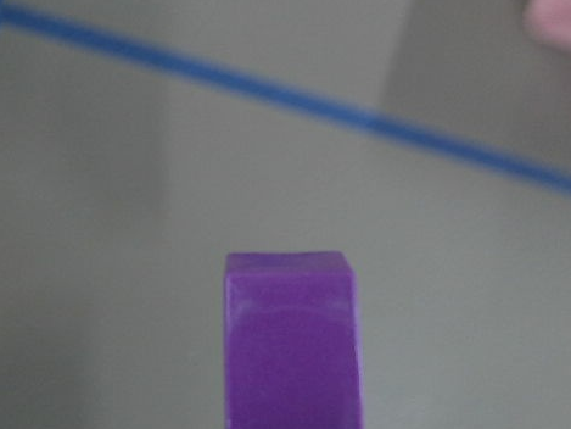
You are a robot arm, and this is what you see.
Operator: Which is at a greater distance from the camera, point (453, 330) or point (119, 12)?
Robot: point (453, 330)
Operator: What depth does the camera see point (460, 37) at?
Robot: about 276 millimeters
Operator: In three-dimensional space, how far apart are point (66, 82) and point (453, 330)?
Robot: about 229 millimeters
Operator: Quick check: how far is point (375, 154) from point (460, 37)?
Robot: about 68 millimeters
